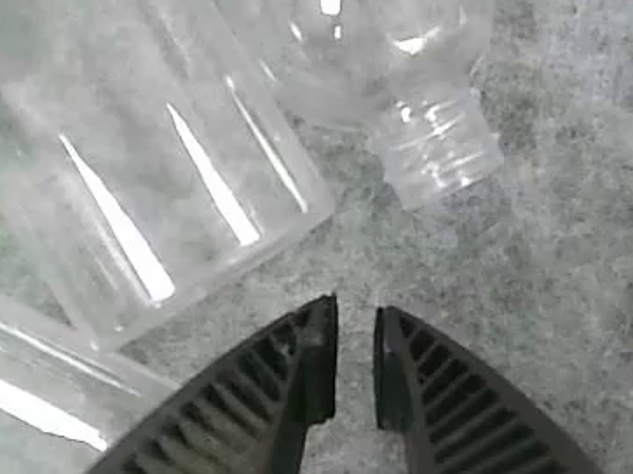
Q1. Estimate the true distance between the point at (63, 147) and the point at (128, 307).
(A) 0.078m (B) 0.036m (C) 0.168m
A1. B

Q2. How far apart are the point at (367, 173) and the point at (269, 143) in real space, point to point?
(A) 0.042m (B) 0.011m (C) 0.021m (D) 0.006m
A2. C

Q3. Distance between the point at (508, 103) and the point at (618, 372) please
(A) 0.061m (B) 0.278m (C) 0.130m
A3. A

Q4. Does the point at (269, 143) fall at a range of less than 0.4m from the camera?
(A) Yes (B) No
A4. A

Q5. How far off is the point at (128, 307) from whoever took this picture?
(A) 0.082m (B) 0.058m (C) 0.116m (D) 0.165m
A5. D

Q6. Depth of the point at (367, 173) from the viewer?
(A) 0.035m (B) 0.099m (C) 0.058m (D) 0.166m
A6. D

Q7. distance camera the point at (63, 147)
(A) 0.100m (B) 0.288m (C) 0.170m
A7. C

